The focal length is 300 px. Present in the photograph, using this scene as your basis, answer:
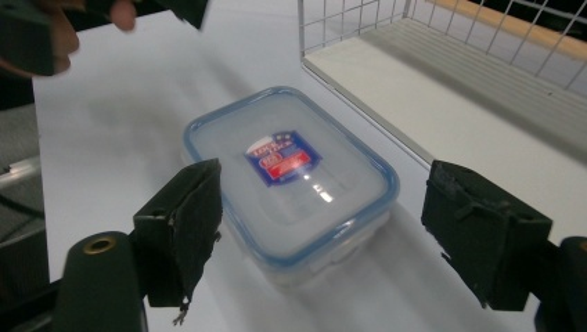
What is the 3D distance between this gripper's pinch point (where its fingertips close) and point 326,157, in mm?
63

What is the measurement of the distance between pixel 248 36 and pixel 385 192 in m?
0.30

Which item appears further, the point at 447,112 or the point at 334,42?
the point at 334,42

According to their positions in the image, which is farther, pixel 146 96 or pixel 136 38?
pixel 136 38

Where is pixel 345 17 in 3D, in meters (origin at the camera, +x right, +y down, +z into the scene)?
(0.072, -0.204, 0.407)

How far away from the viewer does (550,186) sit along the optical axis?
198mm

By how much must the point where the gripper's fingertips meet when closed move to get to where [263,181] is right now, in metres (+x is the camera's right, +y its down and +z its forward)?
(-0.024, 0.000, 0.051)

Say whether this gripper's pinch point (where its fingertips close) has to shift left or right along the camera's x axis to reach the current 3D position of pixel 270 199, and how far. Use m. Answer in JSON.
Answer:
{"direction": "left", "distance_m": 0.020}

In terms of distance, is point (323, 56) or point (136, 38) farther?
point (136, 38)

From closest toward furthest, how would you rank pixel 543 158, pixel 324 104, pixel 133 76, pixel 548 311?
pixel 548 311, pixel 543 158, pixel 324 104, pixel 133 76

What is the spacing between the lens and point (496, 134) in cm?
23.1

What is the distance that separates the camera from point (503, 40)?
32.5 cm

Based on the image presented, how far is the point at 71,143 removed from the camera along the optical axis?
0.26 meters

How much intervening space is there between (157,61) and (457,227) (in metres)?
0.36

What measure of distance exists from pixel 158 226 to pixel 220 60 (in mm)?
314

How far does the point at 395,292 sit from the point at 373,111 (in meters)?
0.15

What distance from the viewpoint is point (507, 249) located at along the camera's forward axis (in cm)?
6.9

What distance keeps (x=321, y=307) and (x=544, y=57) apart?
33.0 centimetres

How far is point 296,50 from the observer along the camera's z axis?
35.5 centimetres

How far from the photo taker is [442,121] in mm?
244

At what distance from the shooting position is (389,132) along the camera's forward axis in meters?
0.25

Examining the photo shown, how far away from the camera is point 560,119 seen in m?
0.24

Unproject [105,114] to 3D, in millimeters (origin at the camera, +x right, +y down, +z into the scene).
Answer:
(-180, -51, 289)

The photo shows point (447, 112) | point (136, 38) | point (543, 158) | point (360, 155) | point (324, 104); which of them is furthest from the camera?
point (136, 38)

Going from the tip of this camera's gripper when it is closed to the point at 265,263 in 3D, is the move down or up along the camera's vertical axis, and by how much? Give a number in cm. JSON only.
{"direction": "down", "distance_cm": 3.5}

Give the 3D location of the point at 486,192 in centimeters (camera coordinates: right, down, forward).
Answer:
(5.2, 0.7, 7.9)

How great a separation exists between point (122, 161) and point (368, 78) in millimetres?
232
